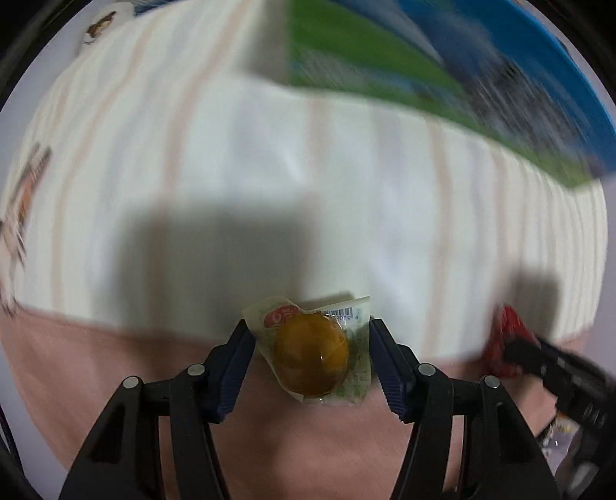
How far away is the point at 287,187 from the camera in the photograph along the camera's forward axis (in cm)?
11.6

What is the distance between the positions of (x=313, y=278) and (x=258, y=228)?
0.120 feet

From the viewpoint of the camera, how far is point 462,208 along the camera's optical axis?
12.7 centimetres

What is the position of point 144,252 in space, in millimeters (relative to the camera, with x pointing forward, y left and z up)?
(108, 94, 6)

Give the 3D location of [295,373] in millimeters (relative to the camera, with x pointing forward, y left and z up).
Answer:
(88, 8, -45)

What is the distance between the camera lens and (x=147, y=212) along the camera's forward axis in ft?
0.35

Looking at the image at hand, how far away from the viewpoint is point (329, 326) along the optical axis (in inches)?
3.76

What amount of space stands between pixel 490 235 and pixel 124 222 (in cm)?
23.4

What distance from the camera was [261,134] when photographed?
0.375 feet

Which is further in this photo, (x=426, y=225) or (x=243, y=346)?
(x=426, y=225)

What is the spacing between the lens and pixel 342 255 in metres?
0.12

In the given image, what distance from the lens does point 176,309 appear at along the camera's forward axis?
0.358 feet

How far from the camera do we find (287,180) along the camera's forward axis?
0.379ft

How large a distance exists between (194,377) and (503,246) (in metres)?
0.20

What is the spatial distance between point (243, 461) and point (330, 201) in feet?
0.56

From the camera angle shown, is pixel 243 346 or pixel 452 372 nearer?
pixel 243 346

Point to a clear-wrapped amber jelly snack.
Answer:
[312, 353]

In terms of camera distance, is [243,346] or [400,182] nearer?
[243,346]
